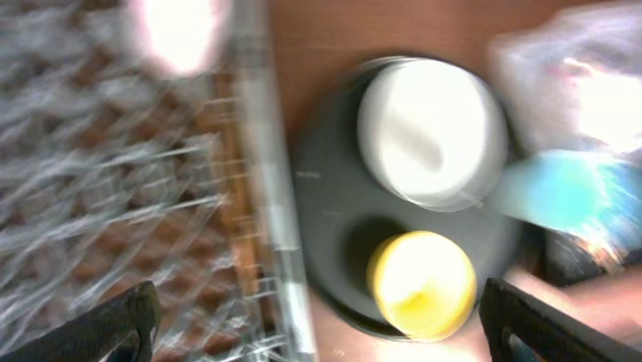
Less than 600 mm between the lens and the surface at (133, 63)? Yes.
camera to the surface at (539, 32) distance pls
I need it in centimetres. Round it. 49 cm.
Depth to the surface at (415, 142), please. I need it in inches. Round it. 17 in.
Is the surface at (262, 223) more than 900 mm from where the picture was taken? No.
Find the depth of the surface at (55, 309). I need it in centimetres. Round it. 31 cm.
